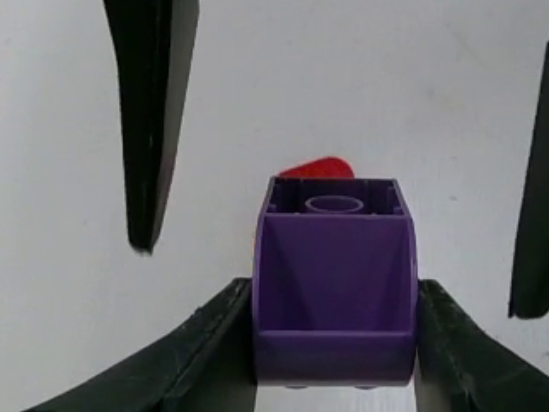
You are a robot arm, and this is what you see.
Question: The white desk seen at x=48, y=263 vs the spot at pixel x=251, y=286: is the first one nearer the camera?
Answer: no

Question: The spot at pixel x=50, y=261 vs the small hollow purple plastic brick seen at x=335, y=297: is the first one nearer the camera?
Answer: no

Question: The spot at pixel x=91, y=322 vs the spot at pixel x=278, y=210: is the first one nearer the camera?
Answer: no

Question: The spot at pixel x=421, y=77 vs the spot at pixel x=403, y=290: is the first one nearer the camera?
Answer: no

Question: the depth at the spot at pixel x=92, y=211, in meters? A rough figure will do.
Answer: 0.56

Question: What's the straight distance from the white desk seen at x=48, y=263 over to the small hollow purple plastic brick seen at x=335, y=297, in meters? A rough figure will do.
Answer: 0.45

